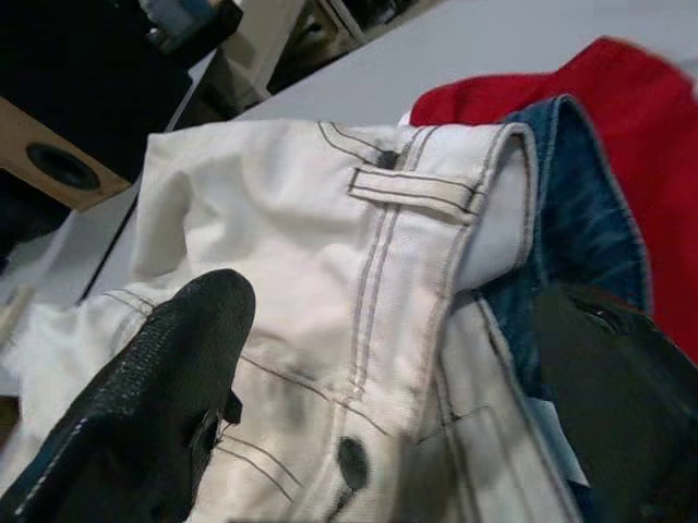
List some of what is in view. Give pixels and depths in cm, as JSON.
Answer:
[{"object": "white waistband", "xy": [377, 293], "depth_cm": 13.8}]

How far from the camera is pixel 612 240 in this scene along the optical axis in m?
0.147

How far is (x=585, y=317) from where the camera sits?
79 millimetres

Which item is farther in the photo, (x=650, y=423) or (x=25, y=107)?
(x=25, y=107)

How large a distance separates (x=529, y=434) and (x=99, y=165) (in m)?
0.718

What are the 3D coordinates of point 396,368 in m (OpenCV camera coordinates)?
(0.013, 0.031, 0.130)

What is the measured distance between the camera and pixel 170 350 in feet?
0.215

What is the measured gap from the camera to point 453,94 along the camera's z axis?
0.288 meters

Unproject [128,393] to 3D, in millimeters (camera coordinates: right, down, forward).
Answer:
(-30, 18, 59)

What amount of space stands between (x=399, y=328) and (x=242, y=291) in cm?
5.3

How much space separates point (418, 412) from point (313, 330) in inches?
1.82

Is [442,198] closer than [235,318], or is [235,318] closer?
[235,318]

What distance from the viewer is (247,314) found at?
0.328 ft

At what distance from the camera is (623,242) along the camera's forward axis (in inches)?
5.76

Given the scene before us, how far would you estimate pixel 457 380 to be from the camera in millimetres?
135

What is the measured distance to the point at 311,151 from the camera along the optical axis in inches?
6.97

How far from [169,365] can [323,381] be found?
86 mm

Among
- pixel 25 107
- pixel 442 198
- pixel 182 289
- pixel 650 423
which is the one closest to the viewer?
pixel 650 423
